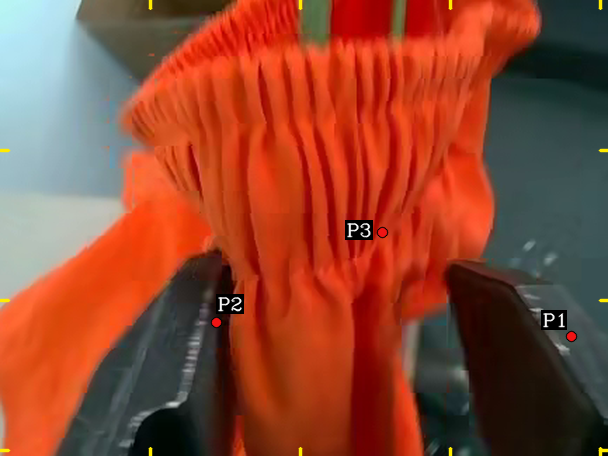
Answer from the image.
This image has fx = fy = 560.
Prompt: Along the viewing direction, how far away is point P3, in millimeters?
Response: 76

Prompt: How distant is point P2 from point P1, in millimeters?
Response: 44

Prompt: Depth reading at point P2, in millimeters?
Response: 69

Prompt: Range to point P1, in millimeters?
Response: 67

